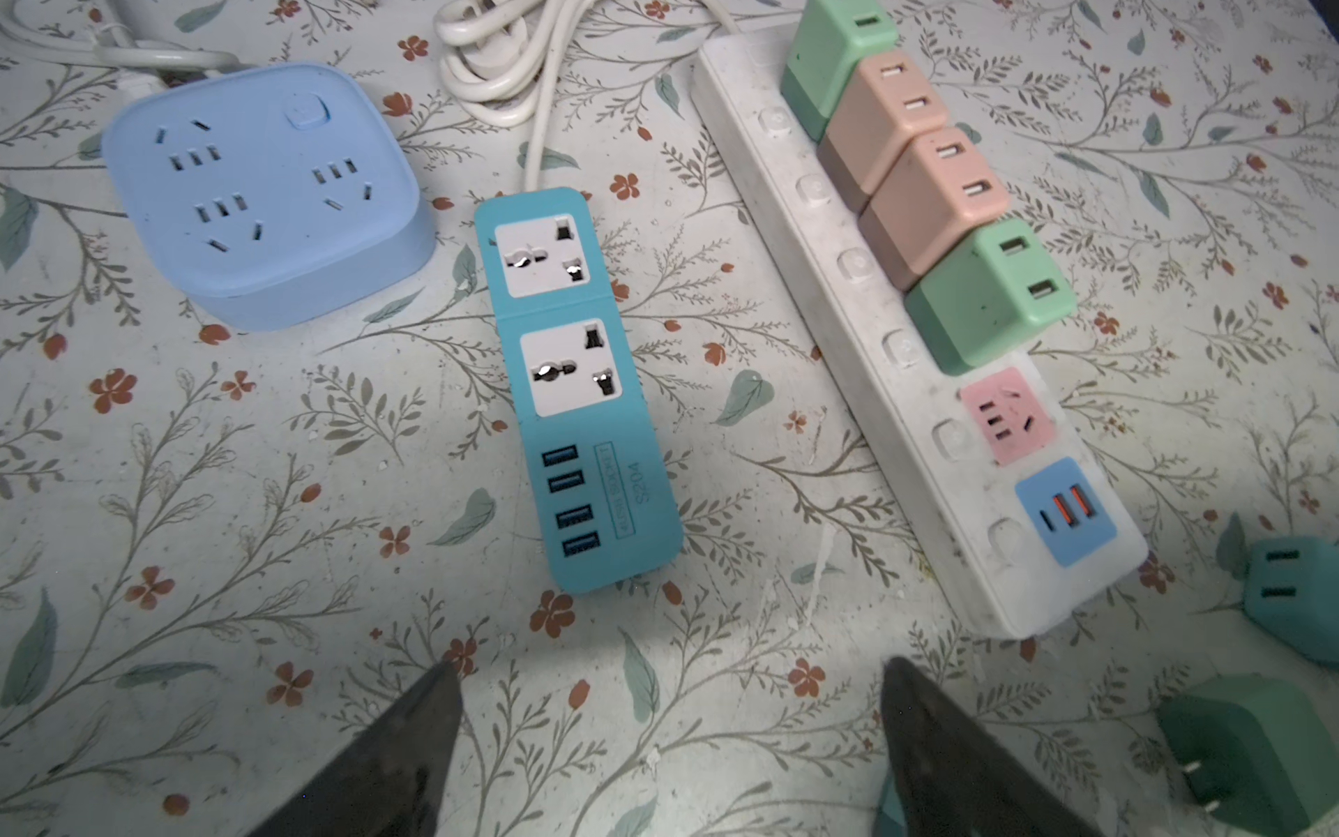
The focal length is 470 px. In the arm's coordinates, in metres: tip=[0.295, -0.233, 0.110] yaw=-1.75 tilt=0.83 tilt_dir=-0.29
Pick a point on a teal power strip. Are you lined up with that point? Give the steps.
Teal power strip: at (611, 527)
Going straight down, the gripper lands at: (635, 650)
Gap right in the picture ≈ -0.011 m
Gap up in the picture ≈ 0.041 m
Picture right, in the arm's axes = (cos(yaw), sin(yaw)) = (cos(-1.75), sin(-1.75)) = (-0.178, -0.984)
Picture up, in the arm's axes = (-sin(yaw), cos(yaw)) = (0.984, -0.178)
Move = gap right × picture right + gap up × picture up = -0.011 × (-0.178, -0.984) + 0.041 × (0.984, -0.178) = (0.042, 0.004) m
Goal = tip + move = (0.295, -0.233) + (0.042, 0.004) = (0.337, -0.229) m
Distance to move = √(0.042² + 0.004²) = 0.042 m
Lined up (within 0.02 m)? 0.042 ≥ 0.02, so no
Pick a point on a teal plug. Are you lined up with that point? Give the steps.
Teal plug: at (992, 294)
Going straight down, the gripper lands at: (635, 650)
Gap right in the picture ≈ 0.124 m
Gap up in the picture ≈ 0.115 m
Picture right, in the arm's axes = (cos(yaw), sin(yaw)) = (cos(-1.75), sin(-1.75)) = (-0.178, -0.984)
Picture up, in the arm's axes = (-sin(yaw), cos(yaw)) = (0.984, -0.178)
Move = gap right × picture right + gap up × picture up = 0.124 × (-0.178, -0.984) + 0.115 × (0.984, -0.178) = (0.091, -0.142) m
Goal = tip + move = (0.295, -0.233) + (0.091, -0.142) = (0.386, -0.375) m
Distance to move = √(0.091² + (-0.142)²) = 0.169 m
Lined up (within 0.02 m)? 0.169 ≥ 0.02, so no
